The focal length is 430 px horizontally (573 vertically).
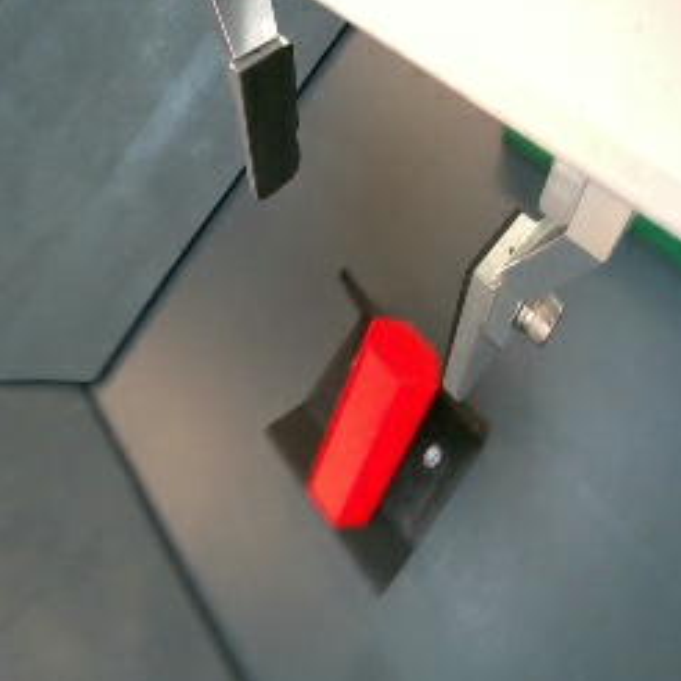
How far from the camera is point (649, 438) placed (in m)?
0.286

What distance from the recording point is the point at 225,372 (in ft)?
1.258

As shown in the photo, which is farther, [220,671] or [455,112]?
[455,112]

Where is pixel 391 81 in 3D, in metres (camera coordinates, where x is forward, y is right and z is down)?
(0.394, 0.047, -0.178)

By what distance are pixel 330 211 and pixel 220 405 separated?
6.36 inches

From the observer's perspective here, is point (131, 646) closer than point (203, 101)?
Yes

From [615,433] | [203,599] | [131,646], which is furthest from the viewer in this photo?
[203,599]

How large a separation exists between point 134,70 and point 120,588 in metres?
0.324

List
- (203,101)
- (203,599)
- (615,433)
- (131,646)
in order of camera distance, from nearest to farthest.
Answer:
(615,433) → (131,646) → (203,599) → (203,101)

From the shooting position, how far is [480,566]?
11.76 inches

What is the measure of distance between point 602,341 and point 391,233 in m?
0.169

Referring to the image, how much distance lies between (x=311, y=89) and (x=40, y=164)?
0.808 ft

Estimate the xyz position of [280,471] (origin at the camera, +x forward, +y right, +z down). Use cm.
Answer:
(35.1, -4.9, 8.0)

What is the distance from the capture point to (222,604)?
0.344 meters

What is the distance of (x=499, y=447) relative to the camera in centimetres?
31.0

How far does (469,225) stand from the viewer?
0.348 m

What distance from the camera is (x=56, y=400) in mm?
404

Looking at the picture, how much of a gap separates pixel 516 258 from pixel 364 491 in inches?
7.70

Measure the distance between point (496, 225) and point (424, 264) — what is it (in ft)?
0.198

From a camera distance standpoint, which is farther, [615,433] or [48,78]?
[48,78]

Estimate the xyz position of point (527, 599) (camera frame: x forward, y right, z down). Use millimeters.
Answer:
(287, 125, 130)

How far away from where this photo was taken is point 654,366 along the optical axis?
293 mm

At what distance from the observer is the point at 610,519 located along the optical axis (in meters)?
0.283
